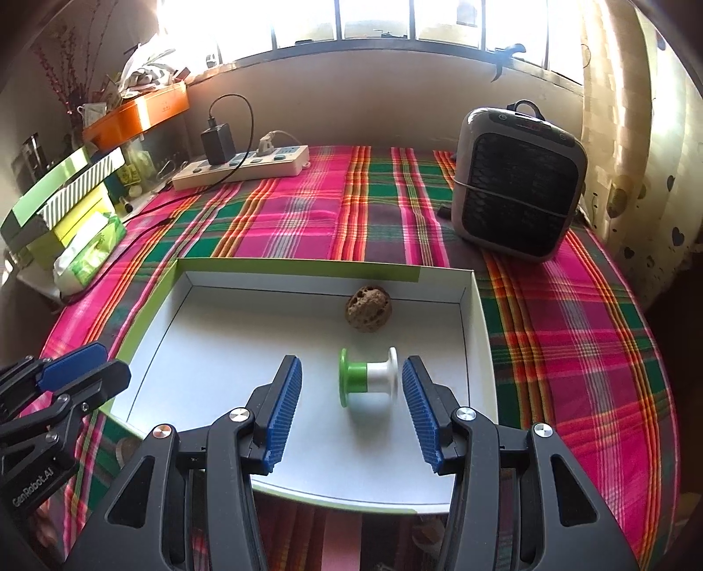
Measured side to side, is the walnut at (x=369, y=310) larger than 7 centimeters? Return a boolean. False
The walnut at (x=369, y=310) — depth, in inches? About 6 inches
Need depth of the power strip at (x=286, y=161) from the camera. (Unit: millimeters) About 349 millimeters
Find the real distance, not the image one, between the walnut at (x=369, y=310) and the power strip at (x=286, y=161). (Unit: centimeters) About 29 centimeters
